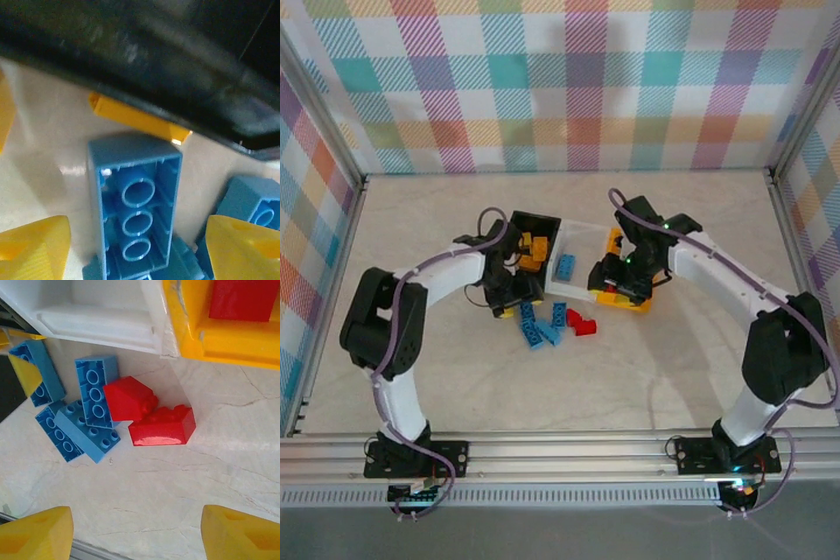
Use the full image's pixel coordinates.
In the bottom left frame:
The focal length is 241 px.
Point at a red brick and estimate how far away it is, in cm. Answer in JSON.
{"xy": [242, 298], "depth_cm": 12.8}
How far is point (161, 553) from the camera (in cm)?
30.5
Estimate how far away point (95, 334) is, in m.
0.172
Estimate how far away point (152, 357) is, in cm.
20.1
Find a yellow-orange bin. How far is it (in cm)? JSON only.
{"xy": [257, 341], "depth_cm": 12.5}
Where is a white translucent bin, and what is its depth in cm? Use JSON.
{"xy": [98, 317], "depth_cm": 16.1}
